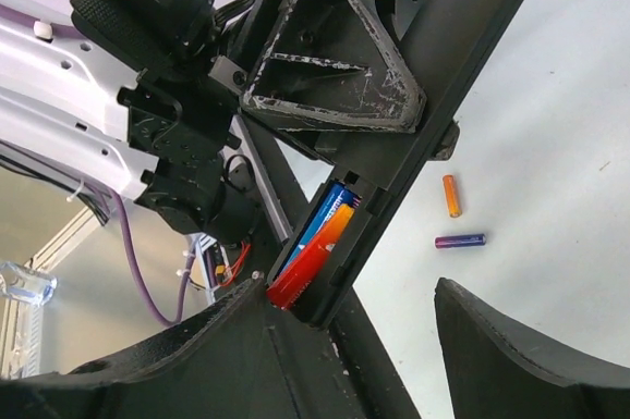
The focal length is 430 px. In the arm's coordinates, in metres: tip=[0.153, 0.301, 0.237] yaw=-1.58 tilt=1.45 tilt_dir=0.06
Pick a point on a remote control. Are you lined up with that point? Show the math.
Remote control: pixel (480, 40)
Spot straight below the gripper: (350, 287)
Error right in the image ≈ 0.063 m
Error up in the image ≈ 0.062 m
Image right, in the arm's axes = (cos(yaw), sin(yaw)) = (cos(-1.58), sin(-1.58)) = (-0.009, -1.000)
Image up, in the arm's axes = (-sin(yaw), cos(yaw)) = (1.000, -0.009)
Move = error right × image right + error up × image up = 0.063 × (-0.009, -1.000) + 0.062 × (1.000, -0.009) = (0.061, -0.064) m
Goal = tip + move = (0.153, 0.301) + (0.061, -0.064) = (0.214, 0.237) m
Distance to move = √(0.061² + (-0.064)²) = 0.088 m
Lined up (within 0.02 m)? 0.088 ≥ 0.02, so no
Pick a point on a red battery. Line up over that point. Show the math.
Red battery: pixel (300, 276)
Spot straight below the gripper: (350, 287)
Error right in the image ≈ -0.014 m
Error up in the image ≈ 0.003 m
Image right, in the arm's axes = (cos(yaw), sin(yaw)) = (cos(-1.58), sin(-1.58)) = (-0.009, -1.000)
Image up, in the arm's axes = (-sin(yaw), cos(yaw)) = (1.000, -0.009)
Move = error right × image right + error up × image up = -0.014 × (-0.009, -1.000) + 0.003 × (1.000, -0.009) = (0.003, 0.014) m
Goal = tip + move = (0.153, 0.301) + (0.003, 0.014) = (0.156, 0.315) m
Distance to move = √(0.003² + 0.014²) = 0.014 m
Lined up to begin with (within 0.02 m)? 0.014 < 0.02, so yes
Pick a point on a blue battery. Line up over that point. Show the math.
Blue battery: pixel (327, 209)
Spot straight below the gripper: (350, 287)
Error right in the image ≈ -0.003 m
Error up in the image ≈ 0.028 m
Image right, in the arm's axes = (cos(yaw), sin(yaw)) = (cos(-1.58), sin(-1.58)) = (-0.009, -1.000)
Image up, in the arm's axes = (-sin(yaw), cos(yaw)) = (1.000, -0.009)
Move = error right × image right + error up × image up = -0.003 × (-0.009, -1.000) + 0.028 × (1.000, -0.009) = (0.028, 0.003) m
Goal = tip + move = (0.153, 0.301) + (0.028, 0.003) = (0.181, 0.304) m
Distance to move = √(0.028² + 0.003²) = 0.028 m
Lined up to begin with (within 0.02 m)? 0.028 ≥ 0.02, so no
